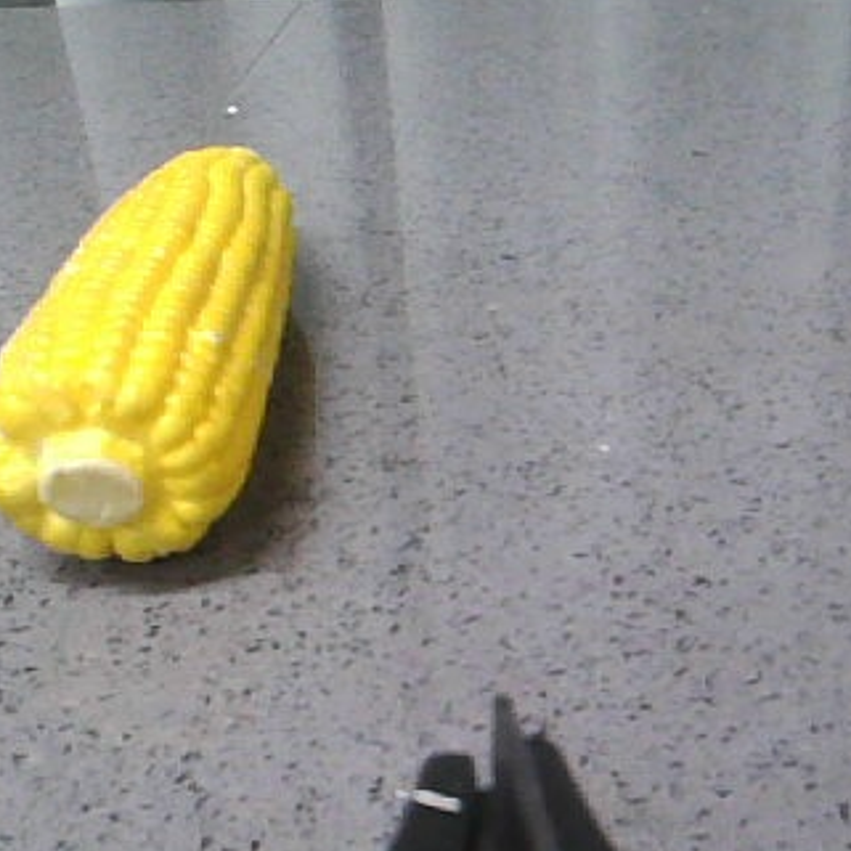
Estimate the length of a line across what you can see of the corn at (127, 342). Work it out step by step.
Real span ≈ 4.8 cm
Edge pixels: (29, 314), (269, 383)
Span in pixels = √((269 − 29)² + (383 − 314)²) = 250 px
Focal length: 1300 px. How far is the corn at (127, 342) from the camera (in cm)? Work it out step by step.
Distance = focal length × real span / span in pixels = 1300 × 4.8 / 250 = 25.0 cm
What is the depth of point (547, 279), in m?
0.367
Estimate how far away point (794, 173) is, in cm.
42.8
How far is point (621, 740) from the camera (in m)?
0.208
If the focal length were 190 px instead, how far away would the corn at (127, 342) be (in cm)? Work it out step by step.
Distance = focal length × real span / span in pixels = 190 × 4.8 / 250 = 3.6 cm
